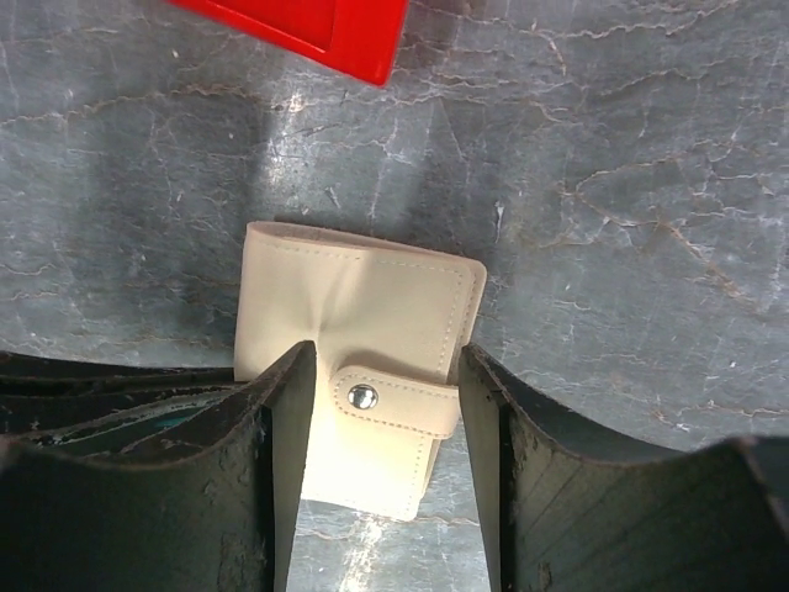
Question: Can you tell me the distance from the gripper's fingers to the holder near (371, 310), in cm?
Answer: 1.6 centimetres from the fingertips.

